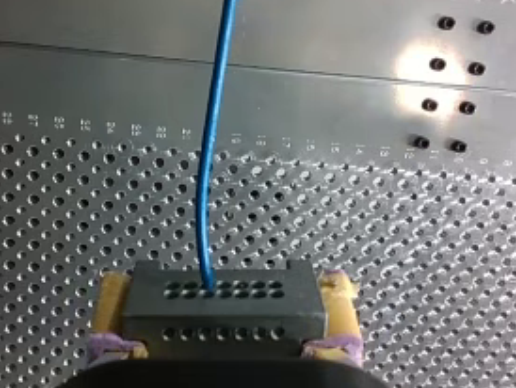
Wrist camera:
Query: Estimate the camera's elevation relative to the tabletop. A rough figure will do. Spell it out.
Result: Forty-five centimetres.
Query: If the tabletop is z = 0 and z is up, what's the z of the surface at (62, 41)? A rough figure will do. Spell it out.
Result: Zero centimetres.
